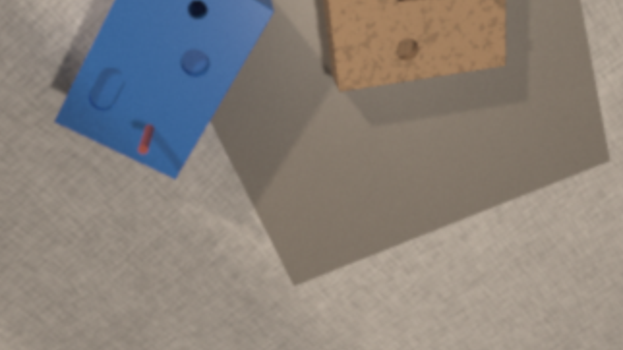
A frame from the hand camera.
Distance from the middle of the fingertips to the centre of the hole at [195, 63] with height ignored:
3 centimeters
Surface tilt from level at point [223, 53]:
0 degrees
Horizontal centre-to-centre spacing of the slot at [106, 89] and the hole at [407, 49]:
18 centimeters
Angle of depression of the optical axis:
64 degrees
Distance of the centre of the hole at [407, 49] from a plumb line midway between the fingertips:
10 centimeters
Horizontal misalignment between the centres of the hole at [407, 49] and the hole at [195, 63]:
13 centimeters
